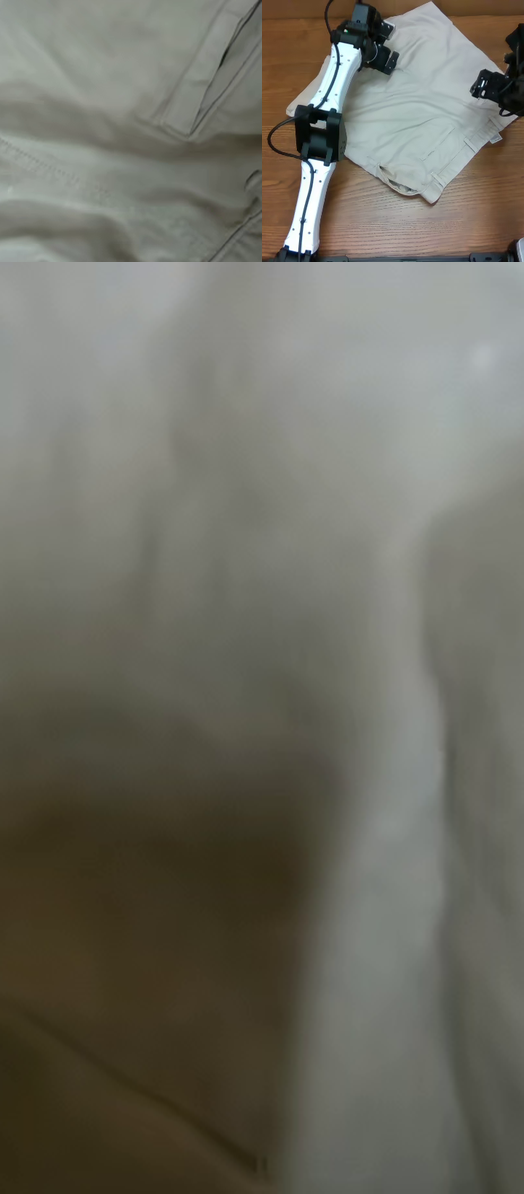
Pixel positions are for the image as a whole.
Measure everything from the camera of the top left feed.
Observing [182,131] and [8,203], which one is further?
[8,203]

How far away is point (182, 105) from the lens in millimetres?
199

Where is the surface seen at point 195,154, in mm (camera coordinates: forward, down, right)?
(202, 13, 35)

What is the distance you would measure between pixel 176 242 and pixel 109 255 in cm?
4.4

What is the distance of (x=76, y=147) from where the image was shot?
222mm

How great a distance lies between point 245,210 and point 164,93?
76 mm

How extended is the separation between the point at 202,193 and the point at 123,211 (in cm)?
4.8

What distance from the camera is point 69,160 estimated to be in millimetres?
225

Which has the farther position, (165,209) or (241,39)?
(165,209)

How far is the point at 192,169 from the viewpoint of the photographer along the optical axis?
0.667 feet

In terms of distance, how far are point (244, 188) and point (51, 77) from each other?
0.416 feet

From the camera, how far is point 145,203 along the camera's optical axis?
215 millimetres

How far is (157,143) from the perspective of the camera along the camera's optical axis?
8.15 inches

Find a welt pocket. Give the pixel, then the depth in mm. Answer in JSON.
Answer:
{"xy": [238, 45], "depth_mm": 186}

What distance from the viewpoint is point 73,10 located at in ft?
0.686

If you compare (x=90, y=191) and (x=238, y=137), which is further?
(x=90, y=191)

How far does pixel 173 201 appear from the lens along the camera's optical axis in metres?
0.210

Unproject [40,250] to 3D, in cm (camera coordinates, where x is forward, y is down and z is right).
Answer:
(24.2, 7.9, -6.1)
